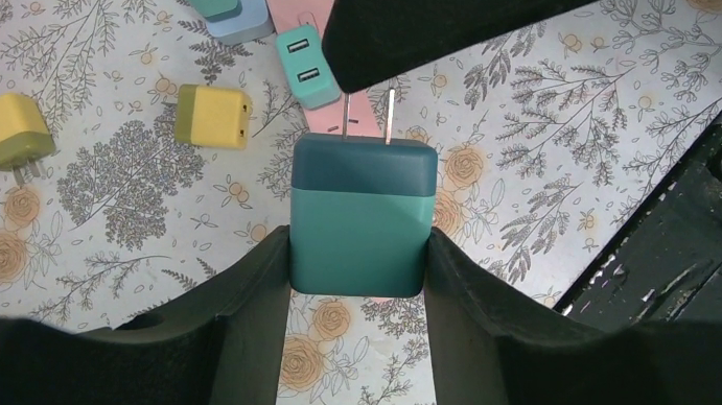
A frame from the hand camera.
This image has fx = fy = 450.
what is distance of the teal plug @ (364, 198) to the camera
[A] 8.5 cm
[B] 12.3 cm
[B] 12.3 cm
Give me the width of the teal plug @ (364, 198), please.
[A] 3.9 cm
[B] 6.8 cm
[A] 3.9 cm
